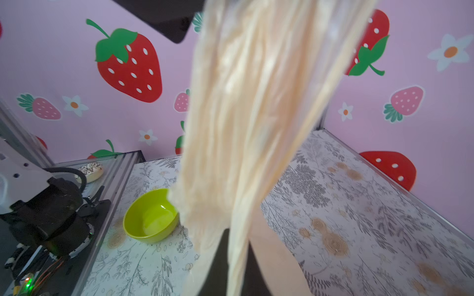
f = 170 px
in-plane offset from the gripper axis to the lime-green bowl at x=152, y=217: Left: 7.4 inches, then down: 9.0 inches.
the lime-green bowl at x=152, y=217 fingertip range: 14.4 inches.
